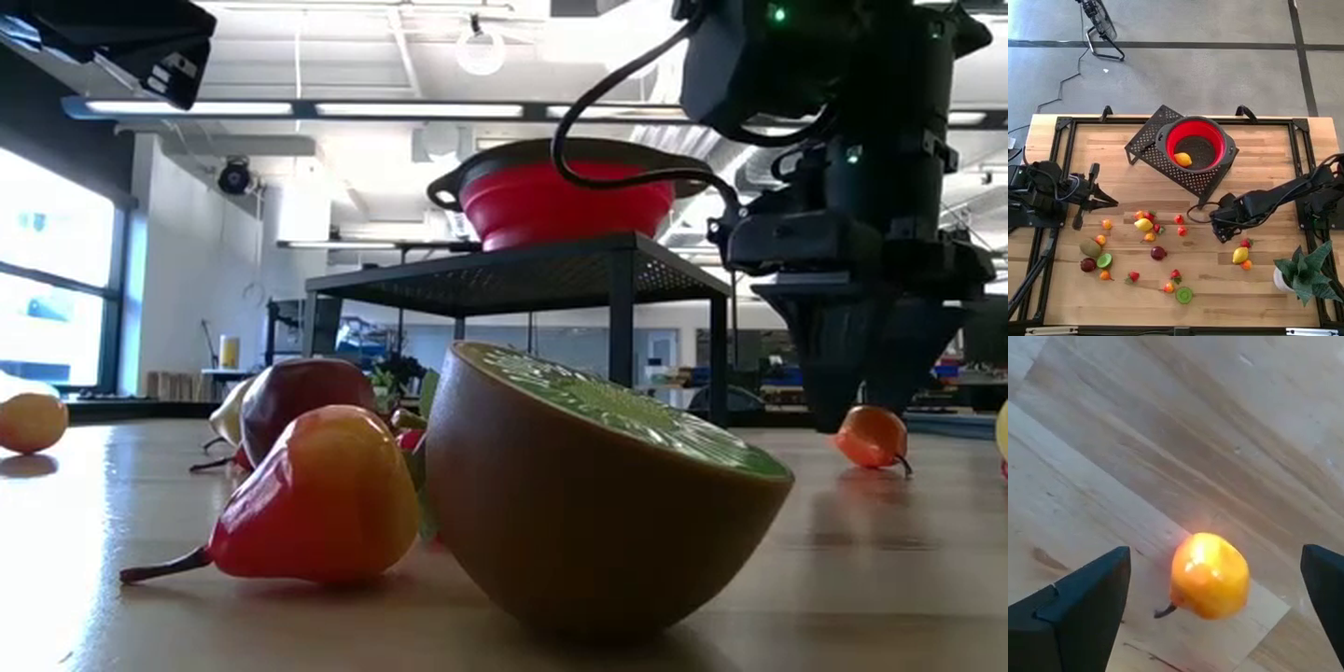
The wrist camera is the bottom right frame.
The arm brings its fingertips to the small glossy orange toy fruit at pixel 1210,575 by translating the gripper 0.2 inches to the left, 0.2 inches down and 0.2 inches back.
